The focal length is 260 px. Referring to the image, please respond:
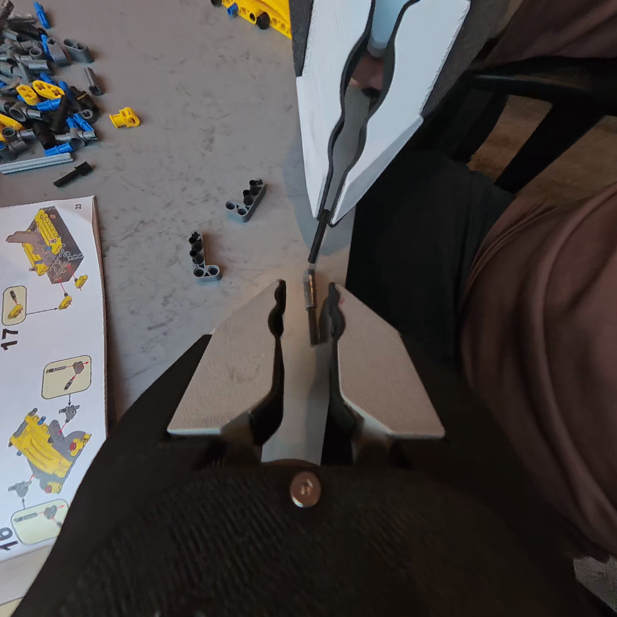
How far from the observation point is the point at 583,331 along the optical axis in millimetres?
179

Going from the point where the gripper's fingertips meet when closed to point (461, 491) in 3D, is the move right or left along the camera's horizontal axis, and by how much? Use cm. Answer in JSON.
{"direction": "right", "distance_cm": 3.1}

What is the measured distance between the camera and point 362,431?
0.068m

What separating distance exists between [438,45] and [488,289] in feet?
0.688

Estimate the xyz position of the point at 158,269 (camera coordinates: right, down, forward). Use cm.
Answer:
(-9.1, -2.4, 15.7)

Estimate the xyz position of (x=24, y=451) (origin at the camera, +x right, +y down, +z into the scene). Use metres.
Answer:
(-0.132, 0.066, 0.121)

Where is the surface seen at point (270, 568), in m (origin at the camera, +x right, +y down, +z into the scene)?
(-0.006, 0.041, 0.041)

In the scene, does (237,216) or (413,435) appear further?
(237,216)

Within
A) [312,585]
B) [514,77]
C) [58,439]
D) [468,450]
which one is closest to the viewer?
[312,585]

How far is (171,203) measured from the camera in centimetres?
16.8

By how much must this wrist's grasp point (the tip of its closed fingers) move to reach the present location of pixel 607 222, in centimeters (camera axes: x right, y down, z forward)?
(23.4, -5.2, 4.9)

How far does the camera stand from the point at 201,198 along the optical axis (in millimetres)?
171

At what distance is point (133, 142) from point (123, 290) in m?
0.104

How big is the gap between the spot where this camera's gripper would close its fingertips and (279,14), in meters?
0.225

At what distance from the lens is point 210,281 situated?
159 mm

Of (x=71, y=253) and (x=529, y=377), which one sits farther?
(x=529, y=377)

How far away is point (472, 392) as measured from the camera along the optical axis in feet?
0.835

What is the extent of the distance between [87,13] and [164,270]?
215 mm

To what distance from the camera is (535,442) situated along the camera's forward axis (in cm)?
20.9

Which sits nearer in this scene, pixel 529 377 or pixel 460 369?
pixel 529 377

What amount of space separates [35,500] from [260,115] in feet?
0.843

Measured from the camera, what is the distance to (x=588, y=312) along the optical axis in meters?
0.178

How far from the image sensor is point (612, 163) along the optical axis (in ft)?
3.795

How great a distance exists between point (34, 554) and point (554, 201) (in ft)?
5.246

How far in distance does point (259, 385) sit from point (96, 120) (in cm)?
22.0

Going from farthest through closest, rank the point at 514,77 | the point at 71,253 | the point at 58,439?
the point at 514,77 → the point at 71,253 → the point at 58,439

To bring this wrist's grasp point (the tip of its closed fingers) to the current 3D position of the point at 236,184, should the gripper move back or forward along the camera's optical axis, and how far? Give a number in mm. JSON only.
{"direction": "forward", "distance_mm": 25}
